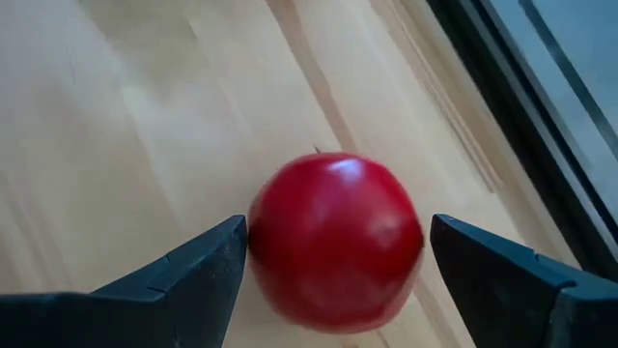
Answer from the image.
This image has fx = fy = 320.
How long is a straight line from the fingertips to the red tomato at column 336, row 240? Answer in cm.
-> 1 cm
